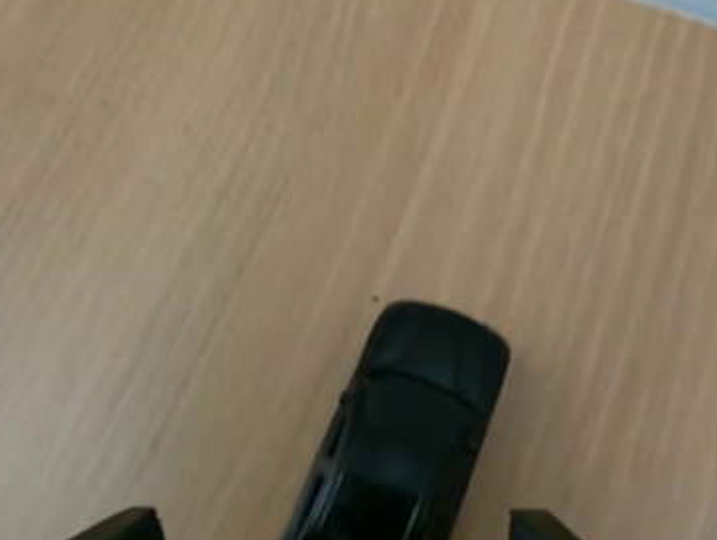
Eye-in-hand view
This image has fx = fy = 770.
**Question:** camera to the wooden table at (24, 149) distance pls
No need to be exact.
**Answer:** 182 millimeters

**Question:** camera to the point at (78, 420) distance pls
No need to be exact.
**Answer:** 159 millimeters

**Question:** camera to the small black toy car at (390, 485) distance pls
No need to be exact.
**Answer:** 131 millimeters

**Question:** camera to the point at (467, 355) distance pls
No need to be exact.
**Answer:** 142 millimeters

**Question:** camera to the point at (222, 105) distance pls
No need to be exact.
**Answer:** 183 millimeters

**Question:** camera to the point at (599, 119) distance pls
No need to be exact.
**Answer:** 174 millimeters

